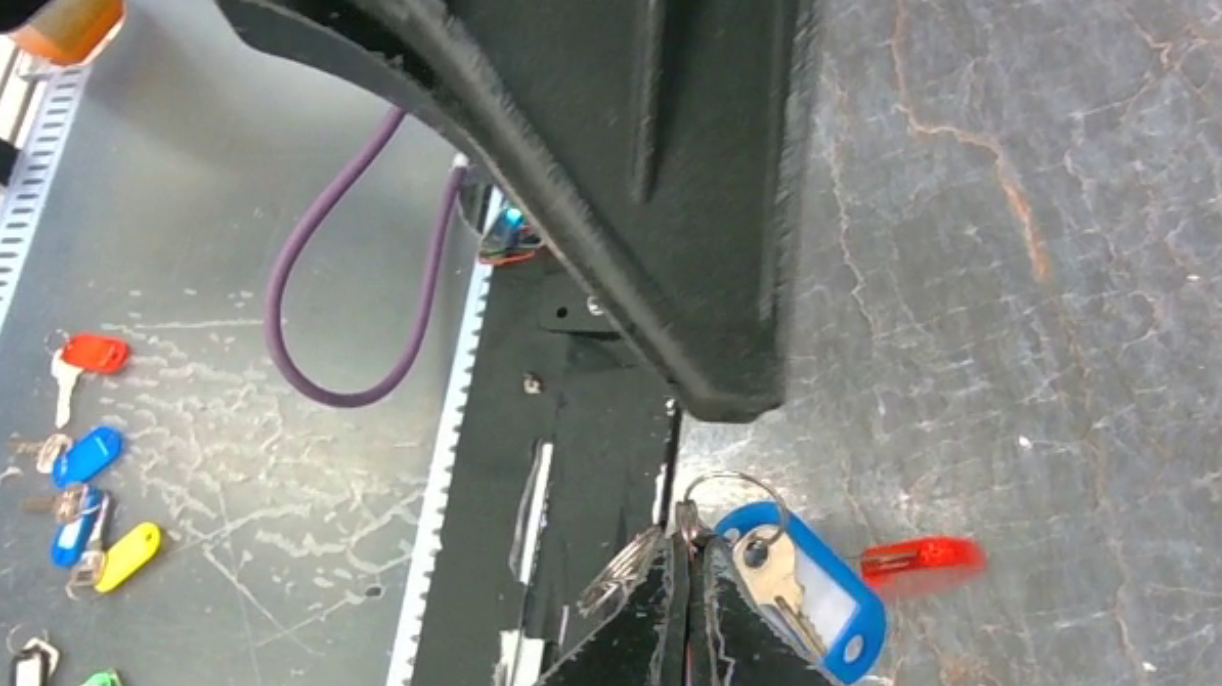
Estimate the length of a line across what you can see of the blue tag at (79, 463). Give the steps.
True size ≈ 4.8 cm
Endpoints: (54, 484), (118, 433)
Size in pixels = √((118 - 54)² + (484 - 433)²) = 82 px
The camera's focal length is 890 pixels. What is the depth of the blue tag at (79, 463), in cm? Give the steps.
Depth = focal length × true size / size in pixels = 890 × 4.8 / 82 = 52.1 cm
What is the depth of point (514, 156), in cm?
12.7
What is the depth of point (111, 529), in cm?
50.1
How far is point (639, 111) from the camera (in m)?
0.126
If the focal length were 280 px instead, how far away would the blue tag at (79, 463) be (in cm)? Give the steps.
Depth = focal length × true size / size in pixels = 280 × 4.8 / 82 = 16.4 cm
